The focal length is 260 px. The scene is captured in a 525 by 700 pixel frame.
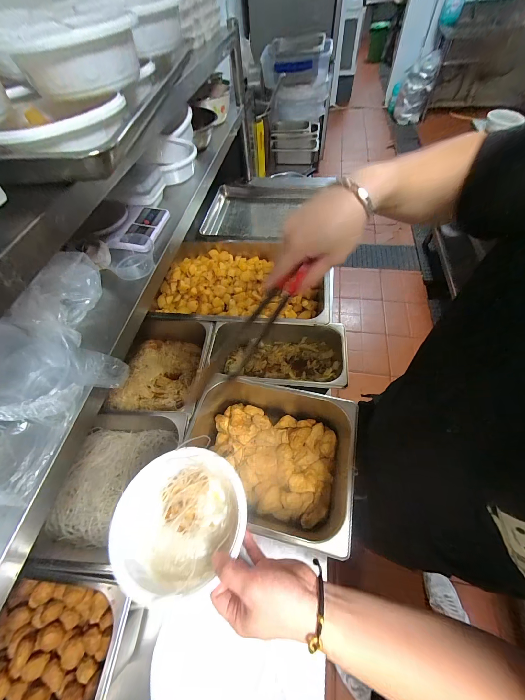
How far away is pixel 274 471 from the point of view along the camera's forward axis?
1.871ft

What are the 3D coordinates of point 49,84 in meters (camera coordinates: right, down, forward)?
(-0.276, -0.344, 0.337)

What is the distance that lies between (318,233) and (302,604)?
37.8 centimetres

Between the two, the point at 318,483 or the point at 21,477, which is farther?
the point at 318,483

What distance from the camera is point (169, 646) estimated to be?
14.70 inches

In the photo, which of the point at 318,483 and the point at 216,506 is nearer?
the point at 216,506

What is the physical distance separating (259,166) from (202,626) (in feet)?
6.59

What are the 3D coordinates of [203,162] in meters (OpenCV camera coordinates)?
(-0.205, -0.652, 0.903)

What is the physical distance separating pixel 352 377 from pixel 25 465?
4.590 feet

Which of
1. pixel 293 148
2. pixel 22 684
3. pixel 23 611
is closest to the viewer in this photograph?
pixel 22 684

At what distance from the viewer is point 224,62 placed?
108.9 cm

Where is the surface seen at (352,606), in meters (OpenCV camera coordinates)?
(0.091, 0.261, 0.264)

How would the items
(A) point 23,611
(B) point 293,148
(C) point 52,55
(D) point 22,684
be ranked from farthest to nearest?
(B) point 293,148
(A) point 23,611
(D) point 22,684
(C) point 52,55

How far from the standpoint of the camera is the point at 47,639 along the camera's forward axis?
40.3cm

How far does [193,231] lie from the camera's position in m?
1.13

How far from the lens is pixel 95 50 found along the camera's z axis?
1.110ft

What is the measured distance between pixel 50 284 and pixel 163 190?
1.440 feet

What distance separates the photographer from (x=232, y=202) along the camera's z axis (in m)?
1.18

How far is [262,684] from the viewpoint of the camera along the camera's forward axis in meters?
0.35

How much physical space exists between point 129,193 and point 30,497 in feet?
2.06

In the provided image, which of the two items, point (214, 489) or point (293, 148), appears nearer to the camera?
point (214, 489)

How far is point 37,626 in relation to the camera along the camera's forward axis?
42.4 centimetres

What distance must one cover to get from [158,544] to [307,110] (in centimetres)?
219.1
